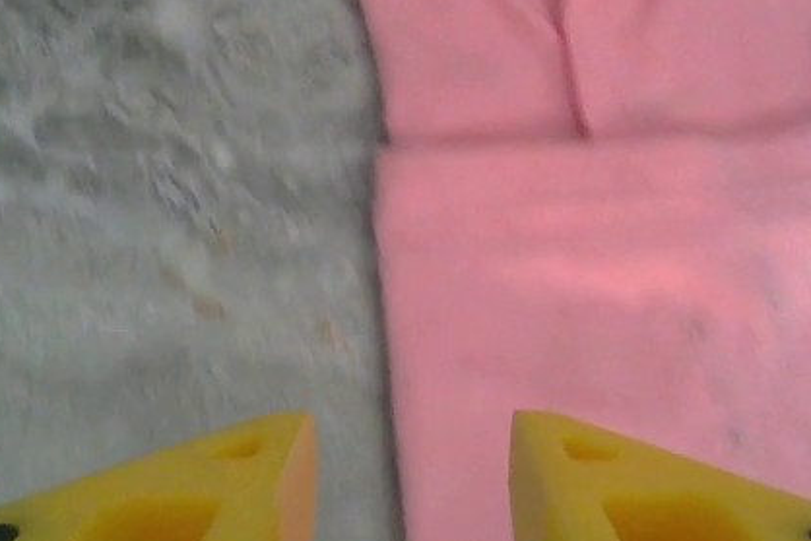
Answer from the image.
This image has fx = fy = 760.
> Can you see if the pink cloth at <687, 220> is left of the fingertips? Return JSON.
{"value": false}
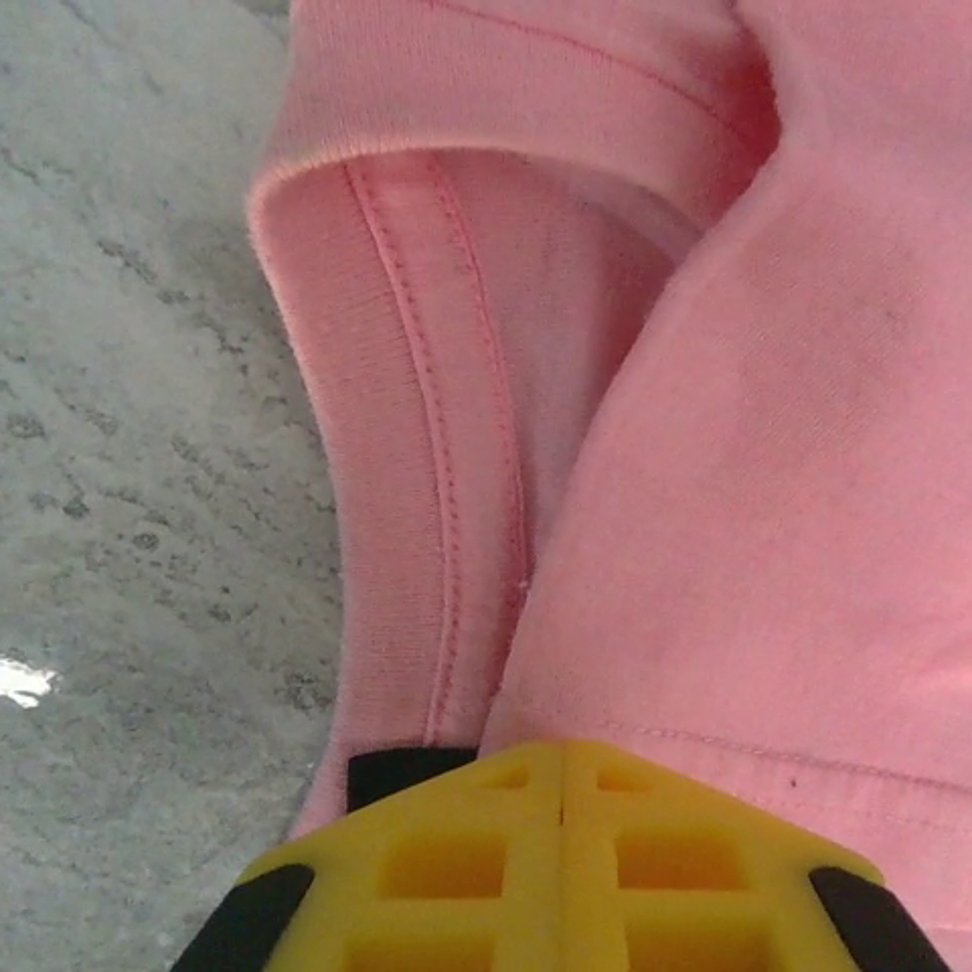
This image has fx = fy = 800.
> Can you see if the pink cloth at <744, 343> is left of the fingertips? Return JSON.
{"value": false}
